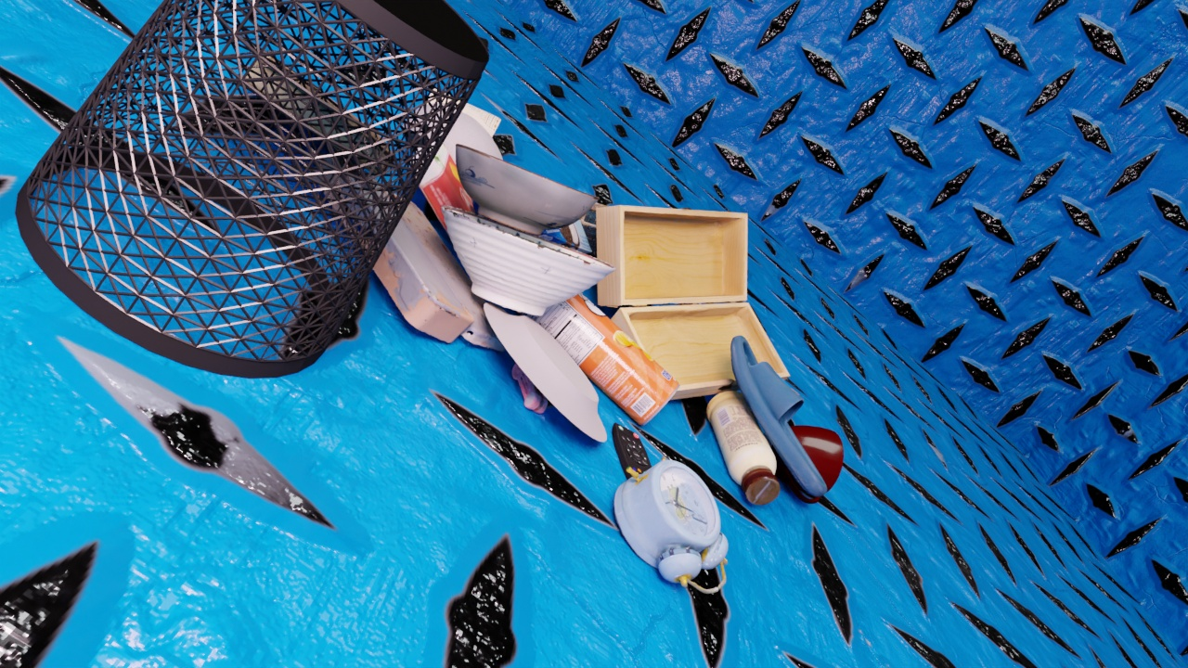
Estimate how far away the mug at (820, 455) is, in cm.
108.1
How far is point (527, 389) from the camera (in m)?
0.784
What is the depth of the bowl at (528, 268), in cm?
82.5
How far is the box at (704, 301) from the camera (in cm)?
110.1
